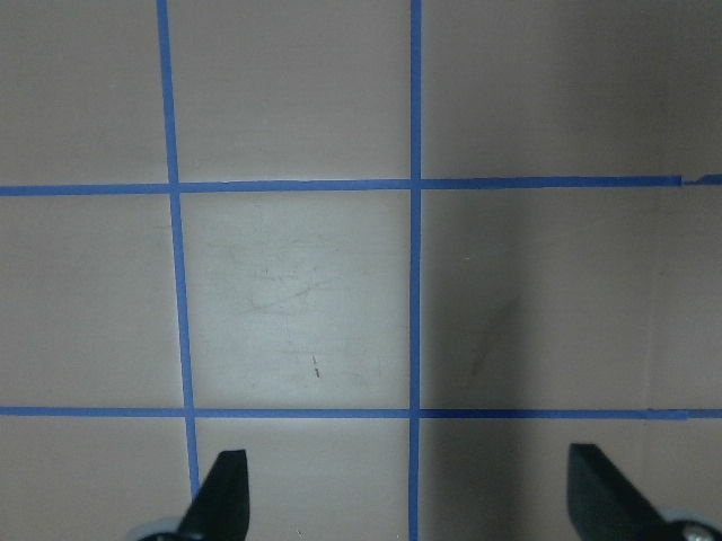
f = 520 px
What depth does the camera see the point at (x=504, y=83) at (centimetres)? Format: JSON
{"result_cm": 49.2}
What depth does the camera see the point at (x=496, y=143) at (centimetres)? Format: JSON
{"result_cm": 50.1}
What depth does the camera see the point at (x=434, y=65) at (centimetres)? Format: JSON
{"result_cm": 49.1}
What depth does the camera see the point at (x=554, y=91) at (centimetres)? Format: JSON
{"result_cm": 49.1}
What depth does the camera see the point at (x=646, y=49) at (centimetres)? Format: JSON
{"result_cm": 48.2}
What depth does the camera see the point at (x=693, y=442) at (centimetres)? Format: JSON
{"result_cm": 54.5}
